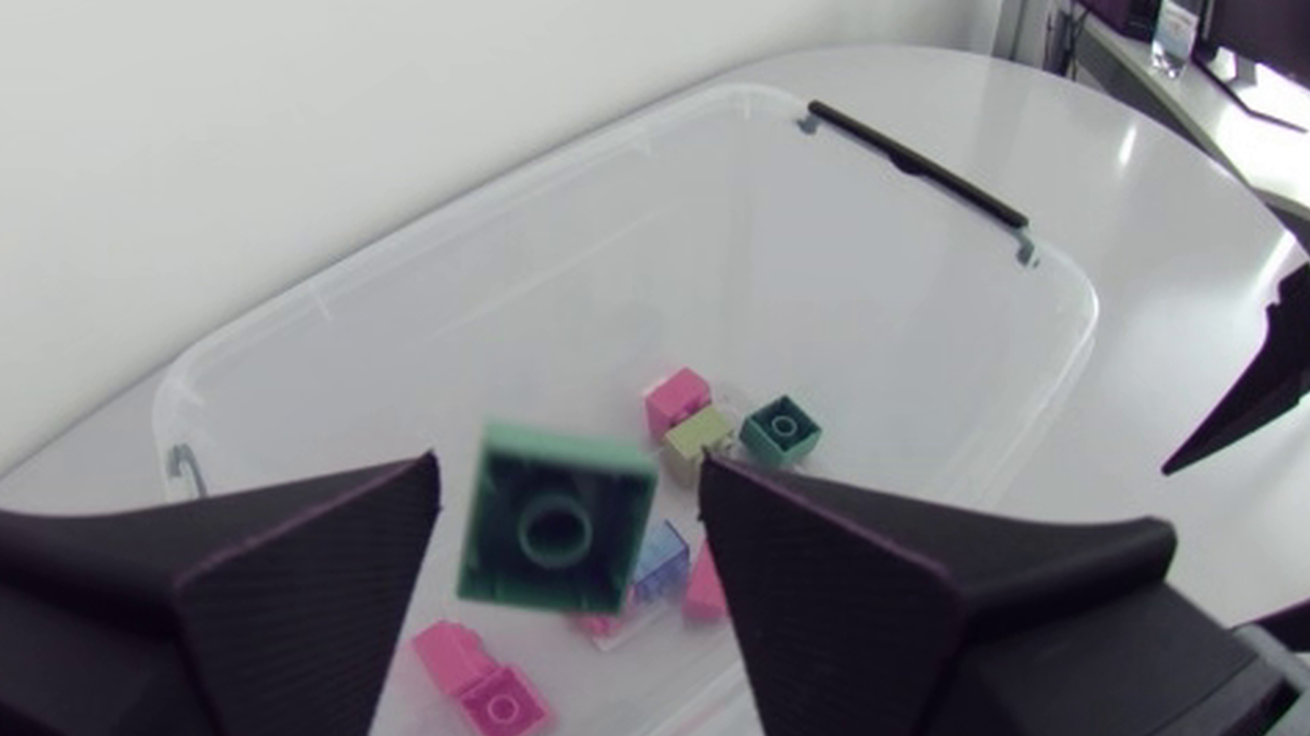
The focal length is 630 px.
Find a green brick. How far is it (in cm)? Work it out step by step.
Location: (566, 486)
Endpoints: (472, 508), (641, 536)
Size in the image = √((641 − 472)² + (536 − 508)²) = 171 px
True size ≈ 2.9 cm
Depth = focal length × true size / size in the image = 630 × 2.9 / 171 = 10.7 cm
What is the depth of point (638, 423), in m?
0.341
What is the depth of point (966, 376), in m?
0.228
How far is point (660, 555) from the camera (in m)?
0.267
